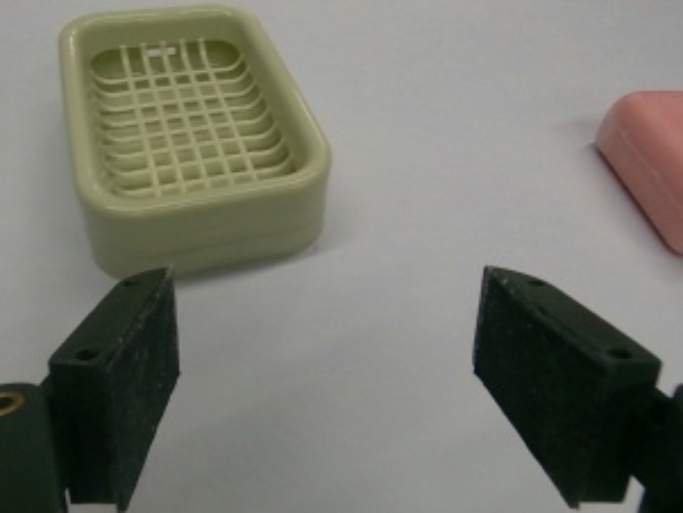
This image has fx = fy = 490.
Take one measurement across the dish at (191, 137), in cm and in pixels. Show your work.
Real size ≈ 8.2 cm
Edge pixels: (73, 155), (311, 117)
Size in the image = √((311 - 73)² + (155 - 117)²) = 241 px
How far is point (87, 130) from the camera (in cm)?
16.5
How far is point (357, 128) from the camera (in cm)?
22.8
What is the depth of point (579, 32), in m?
0.301
